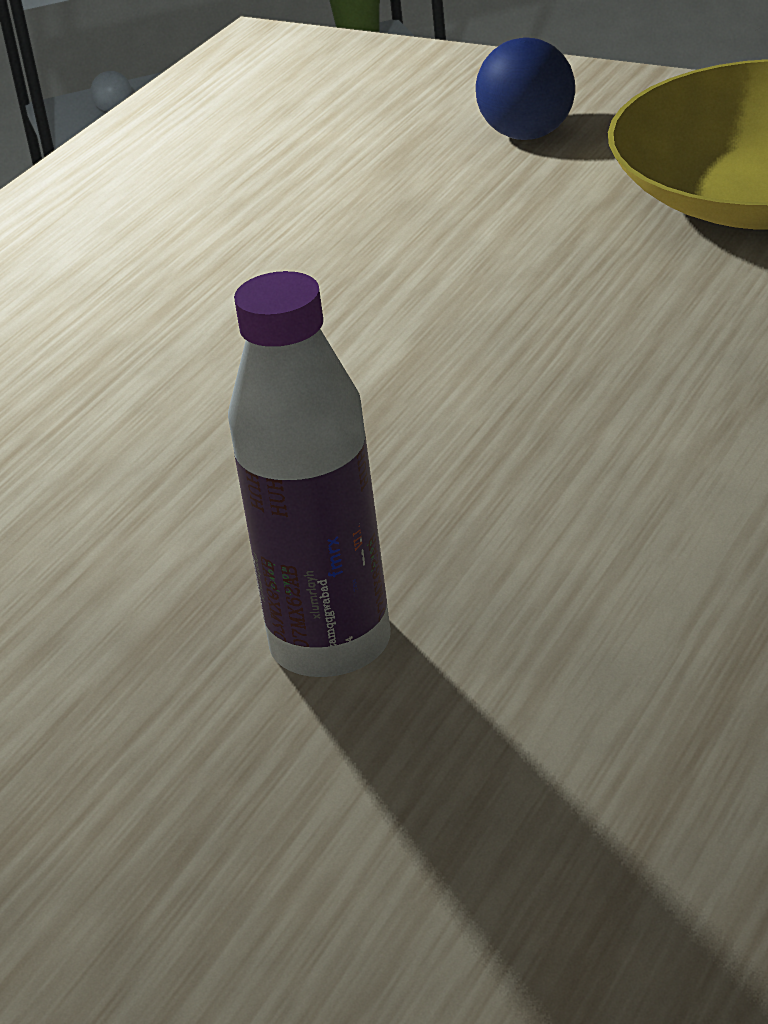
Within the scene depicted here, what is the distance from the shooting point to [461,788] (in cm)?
69.7

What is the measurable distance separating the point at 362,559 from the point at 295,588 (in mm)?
27

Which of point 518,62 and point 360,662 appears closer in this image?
point 360,662

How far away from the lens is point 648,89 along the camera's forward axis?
1.070 meters

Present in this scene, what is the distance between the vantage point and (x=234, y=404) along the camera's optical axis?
70.1cm

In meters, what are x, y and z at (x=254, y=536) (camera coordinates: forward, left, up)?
(0.728, 0.048, -0.009)

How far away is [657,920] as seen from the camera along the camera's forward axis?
0.638 meters

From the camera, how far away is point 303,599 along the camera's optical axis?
0.732m

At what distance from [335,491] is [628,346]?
26.7 centimetres

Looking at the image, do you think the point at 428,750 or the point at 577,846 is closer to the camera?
the point at 577,846

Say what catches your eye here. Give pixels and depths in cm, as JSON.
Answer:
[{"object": "bottle", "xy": [305, 483], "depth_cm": 70.0}]

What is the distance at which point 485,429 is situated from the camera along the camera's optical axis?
0.881m

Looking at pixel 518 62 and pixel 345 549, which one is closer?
pixel 345 549

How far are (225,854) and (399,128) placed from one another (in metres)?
0.583

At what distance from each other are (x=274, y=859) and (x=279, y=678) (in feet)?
0.316

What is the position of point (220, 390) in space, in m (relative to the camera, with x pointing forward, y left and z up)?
(0.932, 0.078, 0.058)

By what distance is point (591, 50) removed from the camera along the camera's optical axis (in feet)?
10.687

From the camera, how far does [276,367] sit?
68.3 cm
